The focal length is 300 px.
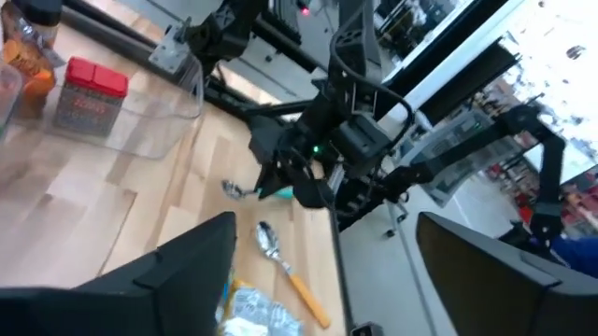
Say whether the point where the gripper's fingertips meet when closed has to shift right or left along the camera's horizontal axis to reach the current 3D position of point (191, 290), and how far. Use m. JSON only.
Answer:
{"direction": "left", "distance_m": 0.036}

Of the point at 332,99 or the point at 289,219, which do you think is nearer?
the point at 332,99

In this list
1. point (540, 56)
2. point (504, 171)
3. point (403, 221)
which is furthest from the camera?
point (504, 171)

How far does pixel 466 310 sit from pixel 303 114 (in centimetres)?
39.1

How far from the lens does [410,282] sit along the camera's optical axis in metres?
2.218

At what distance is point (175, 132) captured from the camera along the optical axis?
0.417 m

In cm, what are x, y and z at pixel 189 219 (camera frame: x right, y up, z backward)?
(-16.1, -7.0, -43.2)

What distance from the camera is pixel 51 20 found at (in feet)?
1.176

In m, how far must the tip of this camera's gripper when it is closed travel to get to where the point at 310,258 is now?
0.450

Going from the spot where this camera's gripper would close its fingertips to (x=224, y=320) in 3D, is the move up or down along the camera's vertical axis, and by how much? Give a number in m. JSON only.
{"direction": "down", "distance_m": 0.152}

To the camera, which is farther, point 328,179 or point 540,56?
point 540,56

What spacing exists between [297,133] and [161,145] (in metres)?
0.198

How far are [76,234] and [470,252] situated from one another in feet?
1.280

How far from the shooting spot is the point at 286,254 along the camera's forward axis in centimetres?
50.8

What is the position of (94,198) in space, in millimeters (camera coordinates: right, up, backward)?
(-253, -34, -367)

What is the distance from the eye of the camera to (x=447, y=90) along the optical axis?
405.0cm

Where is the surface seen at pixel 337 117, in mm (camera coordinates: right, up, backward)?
(52, 77, -433)

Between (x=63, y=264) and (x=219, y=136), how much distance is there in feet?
1.102

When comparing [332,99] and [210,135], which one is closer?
[332,99]

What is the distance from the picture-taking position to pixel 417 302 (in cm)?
211.0

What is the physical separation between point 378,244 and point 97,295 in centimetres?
238.8

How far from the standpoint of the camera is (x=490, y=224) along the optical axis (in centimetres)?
382.5

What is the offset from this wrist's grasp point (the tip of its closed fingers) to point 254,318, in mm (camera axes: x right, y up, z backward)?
(-66, -156, -247)

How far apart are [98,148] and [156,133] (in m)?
0.084

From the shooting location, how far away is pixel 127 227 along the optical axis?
1.217 ft

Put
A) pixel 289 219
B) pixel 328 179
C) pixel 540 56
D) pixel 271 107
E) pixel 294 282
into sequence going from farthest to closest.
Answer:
pixel 540 56 → pixel 328 179 → pixel 271 107 → pixel 289 219 → pixel 294 282

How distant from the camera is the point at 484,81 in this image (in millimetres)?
3740
